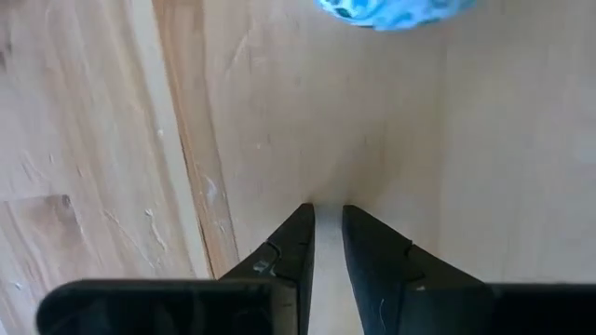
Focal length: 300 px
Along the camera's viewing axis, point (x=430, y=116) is 10.5 centimeters out.
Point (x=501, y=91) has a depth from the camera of 10.3 centimeters.
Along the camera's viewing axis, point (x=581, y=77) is 10.3 centimeters out.
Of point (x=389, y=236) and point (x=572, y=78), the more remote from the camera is point (x=572, y=78).
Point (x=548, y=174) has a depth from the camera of 11.2 centimeters.
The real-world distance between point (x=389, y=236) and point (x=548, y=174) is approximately 8.0 centimeters.
